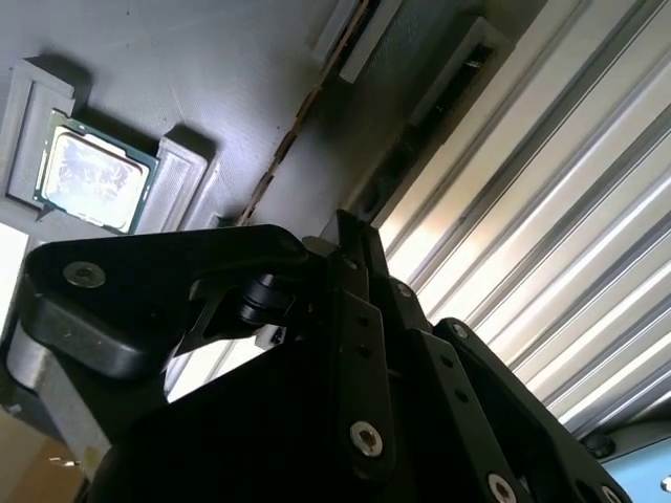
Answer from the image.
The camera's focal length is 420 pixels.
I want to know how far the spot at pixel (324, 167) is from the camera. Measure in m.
I'd estimate 0.160 meters.
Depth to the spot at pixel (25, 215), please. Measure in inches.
I'd estimate 6.4 inches.
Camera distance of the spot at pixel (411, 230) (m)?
About 0.185 meters.
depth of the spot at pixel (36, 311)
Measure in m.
About 0.065 meters from the camera.
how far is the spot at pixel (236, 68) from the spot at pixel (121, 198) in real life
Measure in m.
Somewhere around 0.064 meters.
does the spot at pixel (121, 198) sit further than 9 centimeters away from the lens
Yes.
